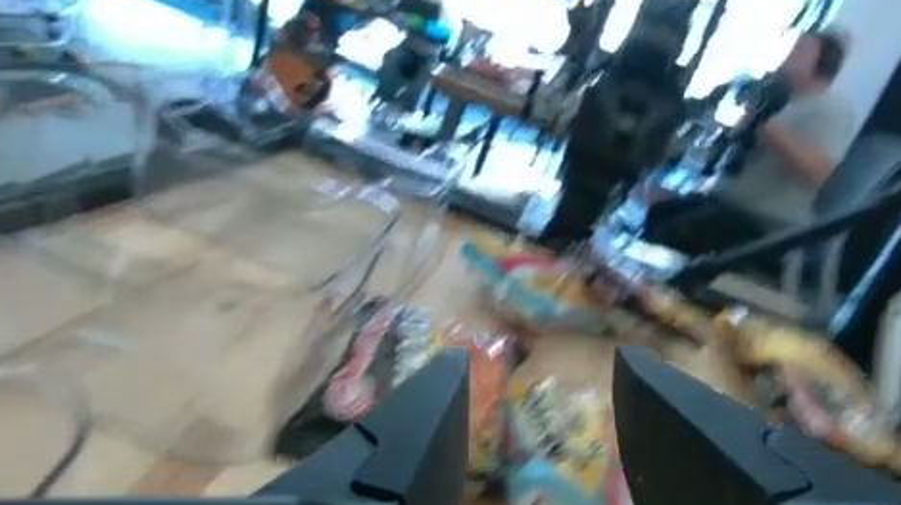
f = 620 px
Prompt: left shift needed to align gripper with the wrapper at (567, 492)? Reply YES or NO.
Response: NO

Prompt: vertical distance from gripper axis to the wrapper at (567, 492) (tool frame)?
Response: 15.7cm down

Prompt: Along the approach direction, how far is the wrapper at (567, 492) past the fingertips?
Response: 15.8cm

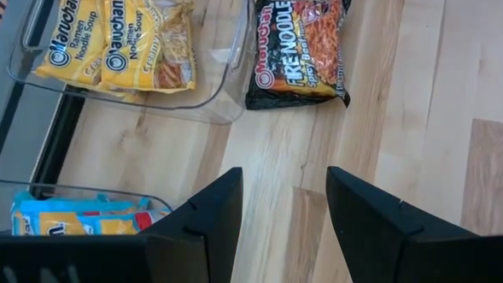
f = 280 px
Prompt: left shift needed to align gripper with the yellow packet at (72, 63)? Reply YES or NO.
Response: YES

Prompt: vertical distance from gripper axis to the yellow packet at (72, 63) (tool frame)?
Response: 2.0cm up

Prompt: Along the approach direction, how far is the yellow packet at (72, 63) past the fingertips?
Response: 24.0cm

